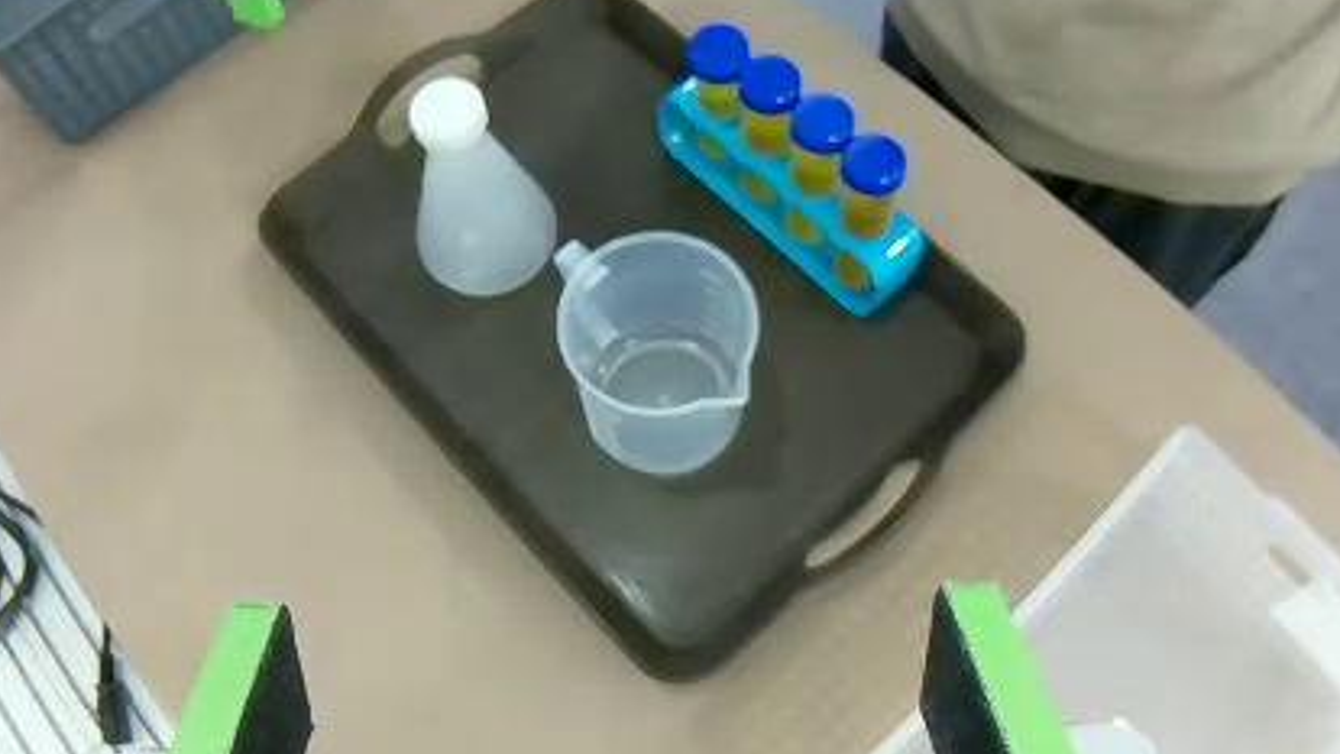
Find the true width of the white conical flask located at 483,218. Give it in cm. Return JSON.
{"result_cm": 6.7}

What is the depth value of the white conical flask located at 483,218 in cm? Return JSON.
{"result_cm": 64.3}

Camera distance of the tray located at 684,564 in cm? Return JSON.
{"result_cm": 61.6}

